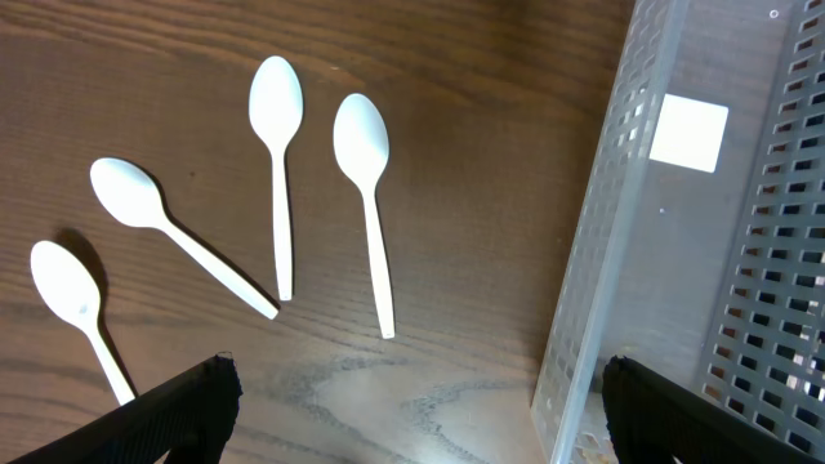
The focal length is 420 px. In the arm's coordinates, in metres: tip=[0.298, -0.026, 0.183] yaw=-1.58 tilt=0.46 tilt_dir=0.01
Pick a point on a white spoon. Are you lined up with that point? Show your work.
White spoon: pixel (276, 101)
Where the gripper would land: (417, 282)
Error right in the image ≈ -0.098 m
Error up in the image ≈ 0.122 m
Image right, in the arm's axes = (cos(yaw), sin(yaw)) = (cos(-1.58), sin(-1.58)) = (-0.009, -1.000)
Image up, in the arm's axes = (-sin(yaw), cos(yaw)) = (1.000, -0.009)
Move = error right * image right + error up * image up = -0.098 * (-0.009, -1.000) + 0.122 * (1.000, -0.009) = (0.123, 0.097) m
Goal = tip + move = (0.298, -0.026) + (0.123, 0.097) = (0.421, 0.071) m
Distance to move = sqrt(0.123^2 + 0.097^2) = 0.157 m
Lined up (within 0.02 m)? 0.157 >= 0.02, so no
